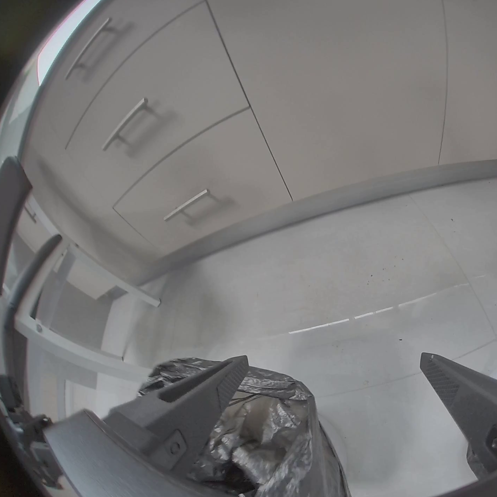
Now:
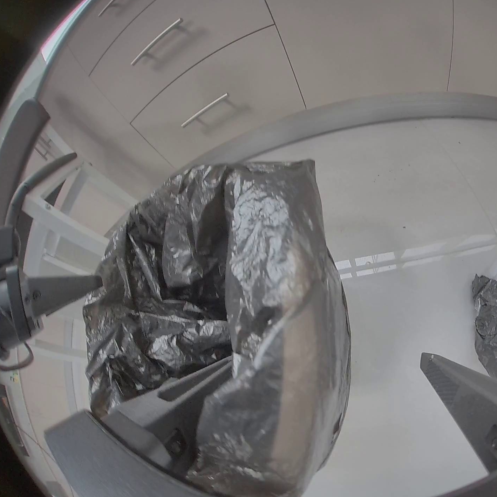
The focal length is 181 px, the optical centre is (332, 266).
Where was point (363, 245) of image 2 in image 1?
[360, 362]
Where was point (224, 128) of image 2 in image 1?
[209, 221]
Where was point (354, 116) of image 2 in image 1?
[342, 199]
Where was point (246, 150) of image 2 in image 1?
[235, 236]
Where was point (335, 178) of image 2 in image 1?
[326, 280]
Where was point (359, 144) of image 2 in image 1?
[349, 234]
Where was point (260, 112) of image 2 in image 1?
[245, 206]
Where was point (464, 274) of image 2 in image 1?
hidden
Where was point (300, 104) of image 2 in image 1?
[286, 197]
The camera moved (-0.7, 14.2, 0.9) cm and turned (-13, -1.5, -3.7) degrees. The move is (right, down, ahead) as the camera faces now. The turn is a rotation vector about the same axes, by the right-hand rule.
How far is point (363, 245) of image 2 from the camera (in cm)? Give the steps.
Match in image 1: (360, 362)
Lens distortion: too large to triangulate
Depth ≈ 32.8 cm
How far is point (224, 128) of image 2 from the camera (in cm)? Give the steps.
Match in image 1: (209, 221)
Lens distortion: too large to triangulate
Depth ≈ 36.7 cm
